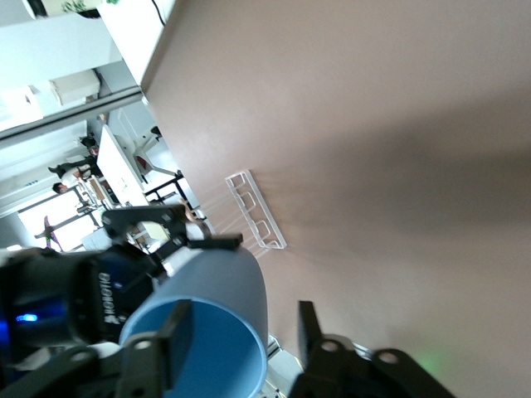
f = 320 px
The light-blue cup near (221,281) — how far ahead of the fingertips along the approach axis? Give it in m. 0.014 m
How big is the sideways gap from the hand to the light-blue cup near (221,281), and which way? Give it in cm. left: 1.4 cm
